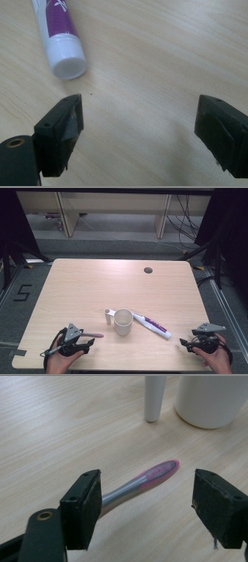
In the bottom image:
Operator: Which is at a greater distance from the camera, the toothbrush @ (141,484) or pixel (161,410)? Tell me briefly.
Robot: For the toothbrush @ (141,484) versus pixel (161,410), the deeper object is pixel (161,410).
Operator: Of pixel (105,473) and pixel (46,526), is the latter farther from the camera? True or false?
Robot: false
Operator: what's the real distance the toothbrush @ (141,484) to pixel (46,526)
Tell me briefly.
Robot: The straight-line distance between the toothbrush @ (141,484) and pixel (46,526) is 9.8 cm.
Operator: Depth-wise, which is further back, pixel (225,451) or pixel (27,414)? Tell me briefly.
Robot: Comparing pixel (225,451) with pixel (27,414), the object at greater depth is pixel (27,414).
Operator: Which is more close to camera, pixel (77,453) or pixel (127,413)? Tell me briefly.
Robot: Between pixel (127,413) and pixel (77,453), the nearer to the camera turns out to be pixel (77,453).
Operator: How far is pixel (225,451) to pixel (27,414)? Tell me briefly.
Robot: In the real scene, pixel (225,451) and pixel (27,414) are separated by 22.5 cm, point to point.
